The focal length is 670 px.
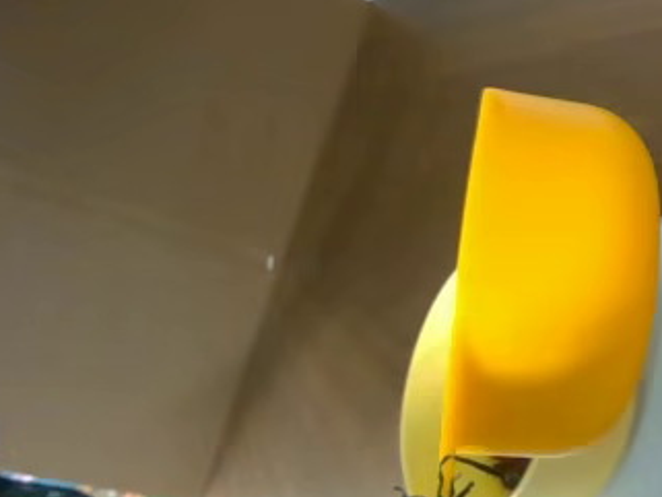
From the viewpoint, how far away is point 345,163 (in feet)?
2.87

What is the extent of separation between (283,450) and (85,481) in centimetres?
43.3

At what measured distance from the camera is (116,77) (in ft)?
3.16

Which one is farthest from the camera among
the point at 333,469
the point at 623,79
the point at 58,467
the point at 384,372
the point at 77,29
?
the point at 58,467

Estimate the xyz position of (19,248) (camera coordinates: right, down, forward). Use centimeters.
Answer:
(-40.6, 0.2, 97.4)

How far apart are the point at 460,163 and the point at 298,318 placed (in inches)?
15.10

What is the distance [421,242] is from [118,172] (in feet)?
1.83

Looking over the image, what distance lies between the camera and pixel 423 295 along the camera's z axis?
528 millimetres

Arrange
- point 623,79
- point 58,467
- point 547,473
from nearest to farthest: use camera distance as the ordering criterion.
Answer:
point 547,473 < point 623,79 < point 58,467

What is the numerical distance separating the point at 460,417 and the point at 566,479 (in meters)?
0.13

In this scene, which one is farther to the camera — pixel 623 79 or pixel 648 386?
pixel 623 79

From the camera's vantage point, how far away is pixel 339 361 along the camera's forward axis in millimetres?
671

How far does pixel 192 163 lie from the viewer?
1000mm

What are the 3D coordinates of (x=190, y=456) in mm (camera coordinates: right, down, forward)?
(-210, 321, 1063)

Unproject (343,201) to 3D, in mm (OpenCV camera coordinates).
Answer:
(18, -57, 834)

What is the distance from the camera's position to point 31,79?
94.7 centimetres

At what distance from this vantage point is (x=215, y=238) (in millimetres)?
1022

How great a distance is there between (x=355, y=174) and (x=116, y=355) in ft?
1.50

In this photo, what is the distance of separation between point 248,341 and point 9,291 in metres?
0.32

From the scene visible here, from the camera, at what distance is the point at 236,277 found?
1036mm

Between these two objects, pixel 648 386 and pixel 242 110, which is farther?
pixel 242 110

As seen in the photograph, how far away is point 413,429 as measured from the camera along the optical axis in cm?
30.3

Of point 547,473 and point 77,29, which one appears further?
point 77,29
